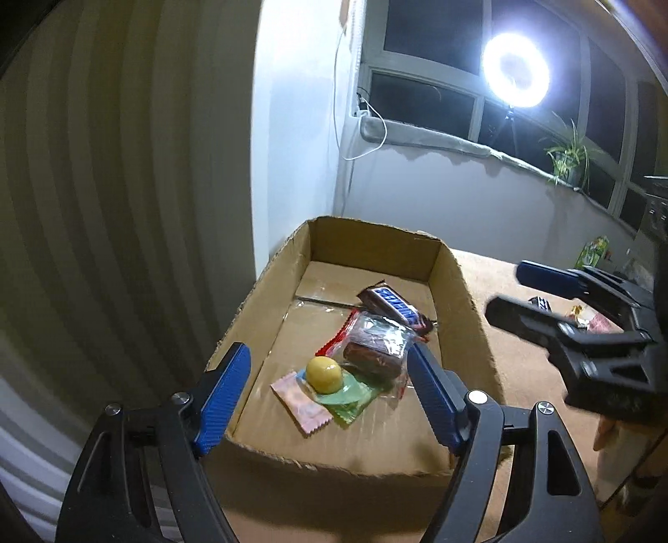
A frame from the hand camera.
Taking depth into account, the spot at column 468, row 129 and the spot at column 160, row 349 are 1726 mm apart.
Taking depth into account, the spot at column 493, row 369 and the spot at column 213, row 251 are 213 mm apart.
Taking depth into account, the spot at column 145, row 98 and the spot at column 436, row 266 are 336 mm apart.
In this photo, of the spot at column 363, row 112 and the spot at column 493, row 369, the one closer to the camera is the spot at column 493, row 369.
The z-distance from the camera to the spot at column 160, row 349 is 249 mm.
